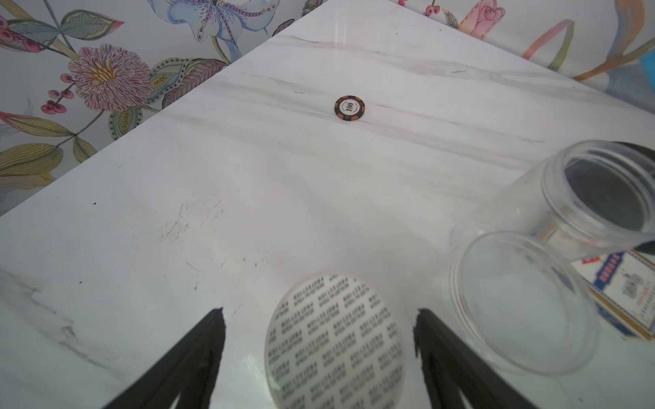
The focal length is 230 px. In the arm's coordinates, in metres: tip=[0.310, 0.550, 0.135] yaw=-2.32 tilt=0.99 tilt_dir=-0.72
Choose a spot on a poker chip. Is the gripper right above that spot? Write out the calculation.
Poker chip: pixel (349, 105)
Spot straight below the gripper: (321, 326)
Gap right in the image: about 0.030 m
Gap up in the image: about 0.244 m
Image right, in the arm's axes = (cos(yaw), sin(yaw)) = (cos(-2.32), sin(-2.32)) = (-0.681, -0.732)
Image up, in the arm's axes = (-sin(yaw), cos(yaw)) = (0.732, -0.681)
Move = gap right * image right + gap up * image up = 0.030 * (-0.681, -0.732) + 0.244 * (0.732, -0.681) = (0.158, -0.188) m
New position = tip + move = (0.310, 0.550) + (0.158, -0.188) = (0.468, 0.362) m
Distance to move = sqrt(0.158^2 + (-0.188)^2) = 0.246 m
Lined up (within 0.02 m)? 0.246 >= 0.02, so no
